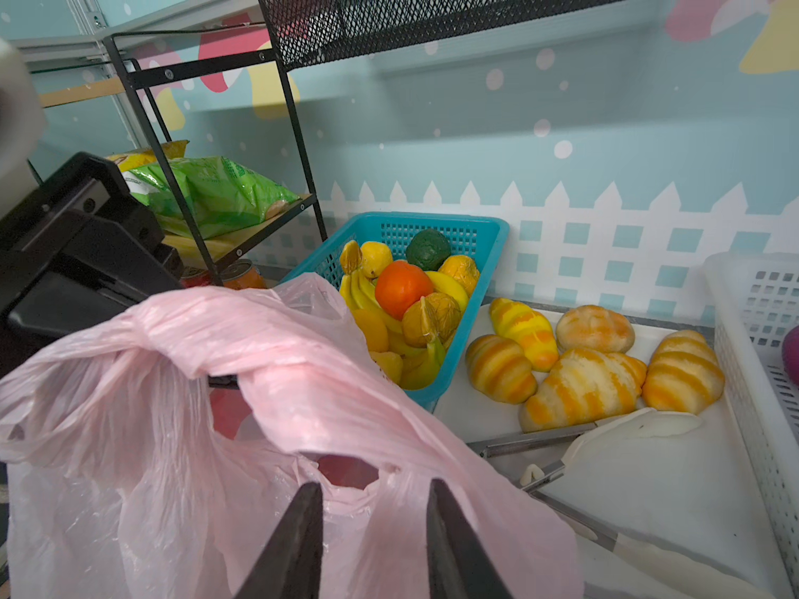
Question: Must the end effector translate rightward to align with the white tray @ [674, 490]?
Answer: yes

Question: What distance is the pink plastic bag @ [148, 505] from the camera at?
Answer: approximately 14.0 centimeters

Question: how far left or right do the fingers have to go to be in line with the pink plastic bag
Answer: left 8.8 centimeters

Question: How far forward along the gripper's axis does the white tray @ [674, 490] sit relative to the gripper's fingertips?
Answer: approximately 14.0 centimeters

